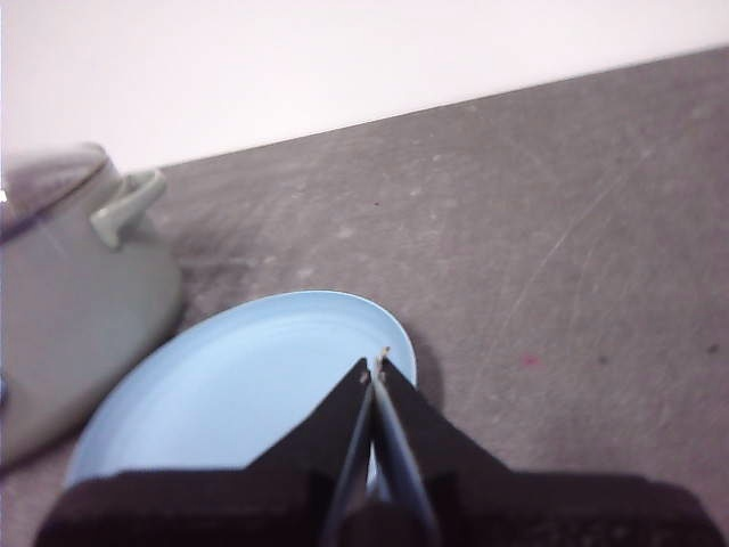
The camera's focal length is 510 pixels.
Which of the spot at pixel <685, 274> or the spot at pixel <571, 230> is the shorter distance from the camera? Tell me briefly. The spot at pixel <685, 274> is closest.
Which one is less deep in the scene, the spot at pixel <514, 92> or the spot at pixel <540, 350>? Tell me briefly. Going with the spot at pixel <540, 350>.
Determine whether the spot at pixel <284, 457> is positioned at a distance of less than 20 cm from the camera. True or false? true
Is the spot at pixel <265, 251> nearer than 20 cm to the camera or not? True or false? false
